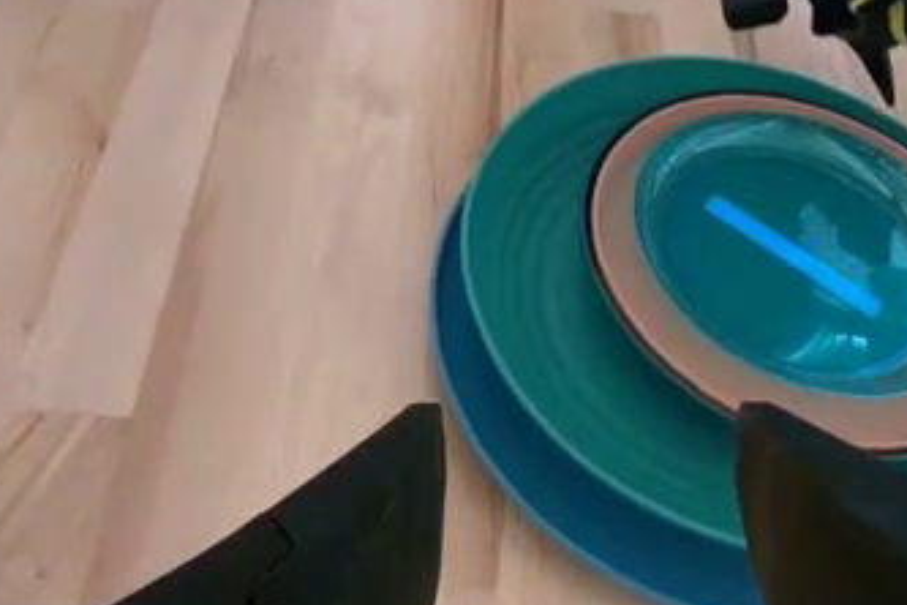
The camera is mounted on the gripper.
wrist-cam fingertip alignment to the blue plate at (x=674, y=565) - Right by 1.7 in, down by 5.5 in
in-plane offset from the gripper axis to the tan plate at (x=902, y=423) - Right by 5.1 in, down by 4.2 in
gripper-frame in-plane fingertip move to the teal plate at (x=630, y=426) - Right by 1.1 in, down by 4.0 in
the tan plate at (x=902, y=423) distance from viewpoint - 12.7 in
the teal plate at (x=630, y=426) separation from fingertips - 8.3 in
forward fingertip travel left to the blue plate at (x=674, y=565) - 6.0 in
